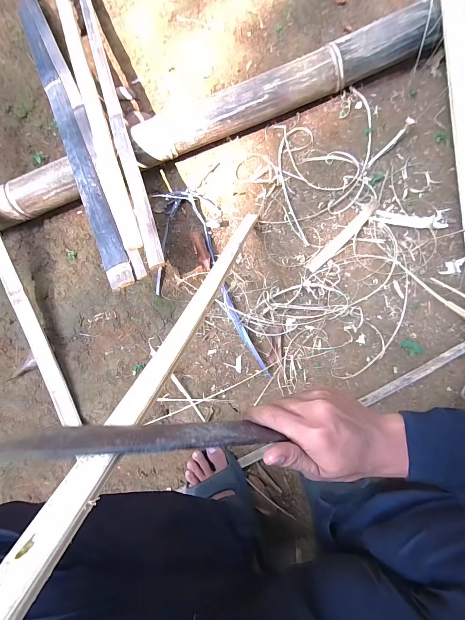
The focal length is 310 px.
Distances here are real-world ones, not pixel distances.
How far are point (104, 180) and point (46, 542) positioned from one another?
59.2cm

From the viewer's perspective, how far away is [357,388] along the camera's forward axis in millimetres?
619

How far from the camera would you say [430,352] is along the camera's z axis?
629 mm

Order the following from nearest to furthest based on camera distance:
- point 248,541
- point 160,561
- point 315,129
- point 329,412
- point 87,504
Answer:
1. point 87,504
2. point 329,412
3. point 160,561
4. point 248,541
5. point 315,129

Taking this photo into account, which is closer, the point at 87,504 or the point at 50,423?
the point at 87,504

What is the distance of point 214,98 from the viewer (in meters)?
0.62

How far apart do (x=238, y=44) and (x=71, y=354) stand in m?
0.80

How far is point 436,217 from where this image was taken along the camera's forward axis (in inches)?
26.08

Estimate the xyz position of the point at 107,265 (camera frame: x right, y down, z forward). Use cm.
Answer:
(-21.9, -7.6, 53.5)

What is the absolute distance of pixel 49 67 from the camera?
2.374ft

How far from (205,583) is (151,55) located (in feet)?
3.37

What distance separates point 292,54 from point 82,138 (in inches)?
19.12

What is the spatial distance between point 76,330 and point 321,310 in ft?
1.74

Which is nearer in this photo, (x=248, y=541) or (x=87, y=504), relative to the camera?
(x=87, y=504)

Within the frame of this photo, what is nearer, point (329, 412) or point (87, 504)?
point (87, 504)

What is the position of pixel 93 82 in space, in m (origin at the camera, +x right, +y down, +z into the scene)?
(-0.297, -0.482, 0.671)

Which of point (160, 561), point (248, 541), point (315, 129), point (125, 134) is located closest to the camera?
point (160, 561)

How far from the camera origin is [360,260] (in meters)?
0.65

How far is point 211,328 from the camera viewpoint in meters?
0.66

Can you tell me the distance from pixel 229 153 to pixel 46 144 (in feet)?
1.54

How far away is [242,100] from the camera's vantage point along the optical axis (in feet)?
2.04

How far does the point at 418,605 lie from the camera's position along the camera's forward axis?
0.22 meters

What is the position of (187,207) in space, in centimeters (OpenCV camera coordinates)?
(-10.1, -22.3, 69.3)
